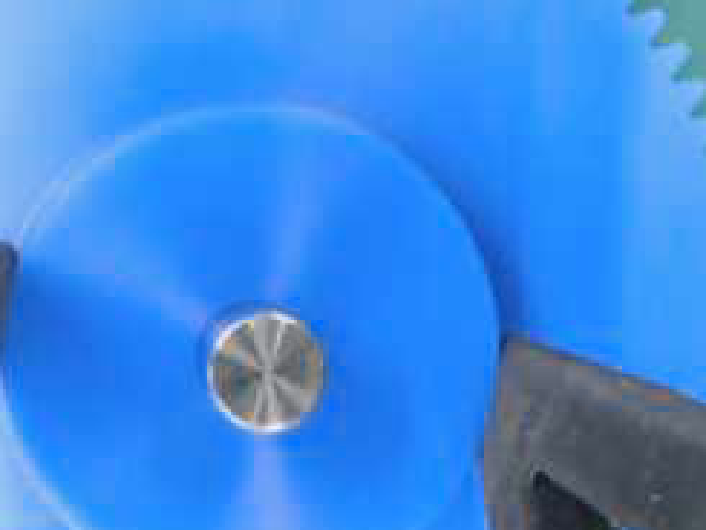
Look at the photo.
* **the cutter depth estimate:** Cutter not found
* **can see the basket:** No
